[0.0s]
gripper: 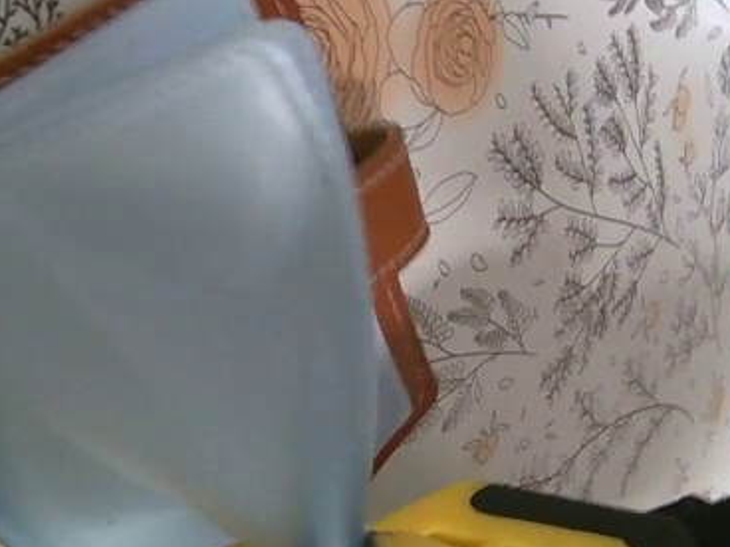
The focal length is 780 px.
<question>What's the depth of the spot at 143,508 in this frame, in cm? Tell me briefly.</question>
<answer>Approximately 10.7 centimeters.</answer>
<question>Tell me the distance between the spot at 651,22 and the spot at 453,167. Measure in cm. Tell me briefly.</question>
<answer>It's about 9.9 centimeters.</answer>
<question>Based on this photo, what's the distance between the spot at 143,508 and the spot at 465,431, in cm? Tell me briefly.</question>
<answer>Looks like 10.0 centimeters.</answer>
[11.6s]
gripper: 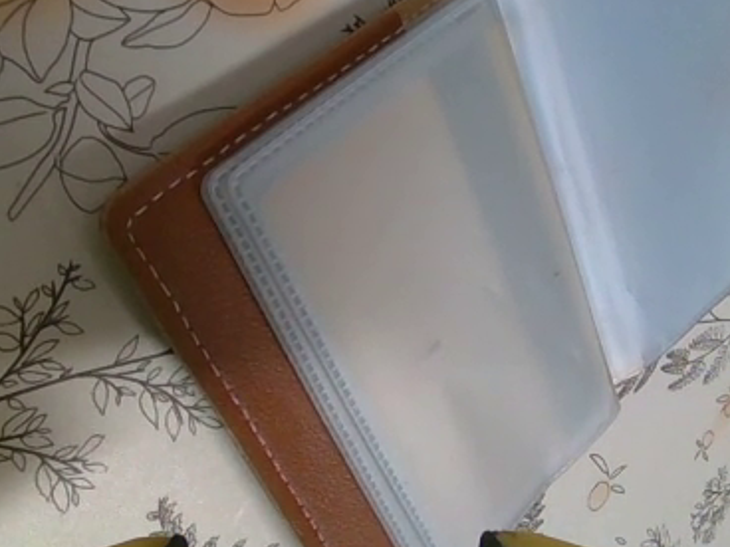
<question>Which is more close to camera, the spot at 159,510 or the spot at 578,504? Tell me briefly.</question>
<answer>The spot at 159,510 is in front.</answer>
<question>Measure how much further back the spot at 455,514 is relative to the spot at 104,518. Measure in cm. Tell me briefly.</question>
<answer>By about 3.4 centimeters.</answer>
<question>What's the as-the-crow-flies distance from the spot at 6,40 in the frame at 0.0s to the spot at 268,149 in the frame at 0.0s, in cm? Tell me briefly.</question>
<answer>My estimate is 3.8 centimeters.</answer>
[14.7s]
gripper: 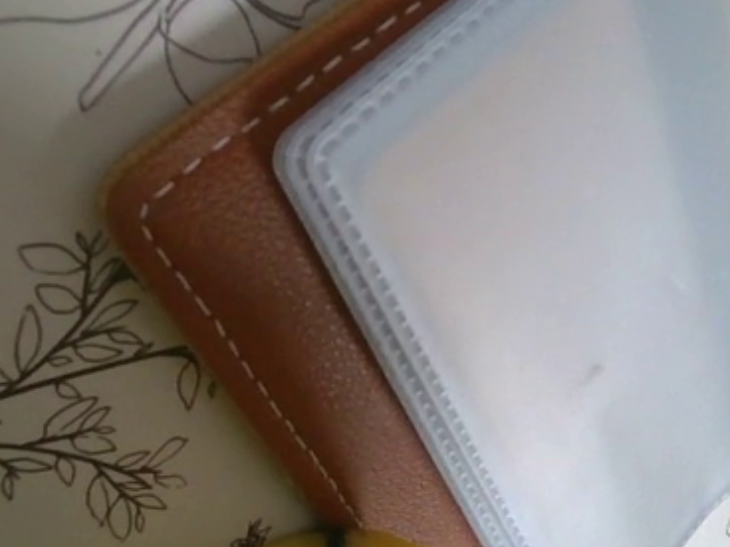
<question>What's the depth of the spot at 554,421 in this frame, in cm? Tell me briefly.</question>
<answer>Looks like 9.8 centimeters.</answer>
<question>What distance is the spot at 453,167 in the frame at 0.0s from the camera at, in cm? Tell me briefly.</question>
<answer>Close to 16.9 centimeters.</answer>
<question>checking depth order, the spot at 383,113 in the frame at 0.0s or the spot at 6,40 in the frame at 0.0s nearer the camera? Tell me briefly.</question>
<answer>The nearer one is the spot at 6,40 in the frame at 0.0s.</answer>
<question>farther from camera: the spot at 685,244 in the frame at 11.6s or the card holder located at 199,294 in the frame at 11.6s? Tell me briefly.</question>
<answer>The spot at 685,244 in the frame at 11.6s is further away.</answer>
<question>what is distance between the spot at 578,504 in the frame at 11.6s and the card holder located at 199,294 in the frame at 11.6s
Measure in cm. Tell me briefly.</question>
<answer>About 12.6 centimeters, straight-line.</answer>
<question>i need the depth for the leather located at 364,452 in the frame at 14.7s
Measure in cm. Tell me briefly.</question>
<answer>It's 8.5 centimeters away.</answer>
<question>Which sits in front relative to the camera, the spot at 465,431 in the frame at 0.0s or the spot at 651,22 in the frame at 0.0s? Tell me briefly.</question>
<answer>The spot at 465,431 in the frame at 0.0s is in front.</answer>
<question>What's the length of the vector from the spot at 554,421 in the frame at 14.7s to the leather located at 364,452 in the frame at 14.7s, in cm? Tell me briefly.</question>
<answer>Close to 2.7 centimeters.</answer>
